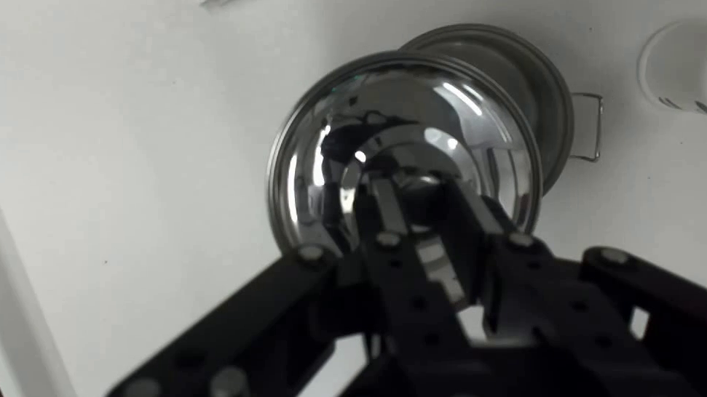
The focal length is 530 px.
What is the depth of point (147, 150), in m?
0.31
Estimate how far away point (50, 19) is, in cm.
30.5
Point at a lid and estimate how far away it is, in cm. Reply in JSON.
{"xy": [406, 116], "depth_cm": 18.6}
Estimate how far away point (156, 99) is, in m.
0.31
